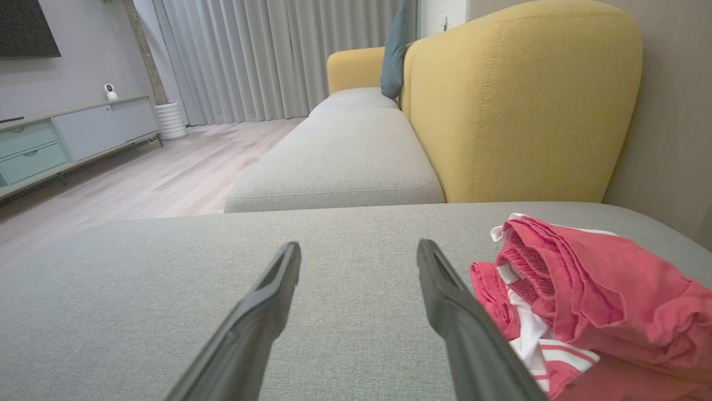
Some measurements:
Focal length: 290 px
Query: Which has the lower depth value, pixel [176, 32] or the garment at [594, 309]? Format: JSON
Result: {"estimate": "garment at [594, 309]"}
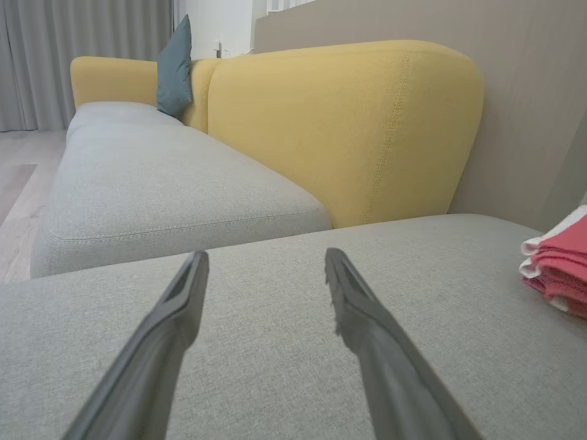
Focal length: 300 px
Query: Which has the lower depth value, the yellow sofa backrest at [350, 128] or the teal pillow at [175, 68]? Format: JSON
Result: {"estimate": "yellow sofa backrest"}
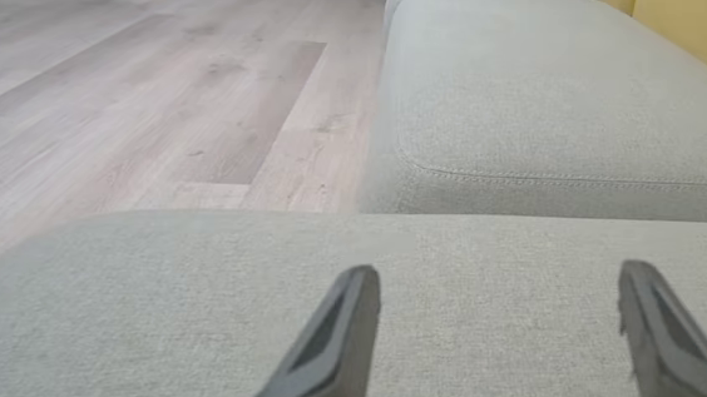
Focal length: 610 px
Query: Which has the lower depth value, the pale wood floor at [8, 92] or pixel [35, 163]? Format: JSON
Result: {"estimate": "pixel [35, 163]"}
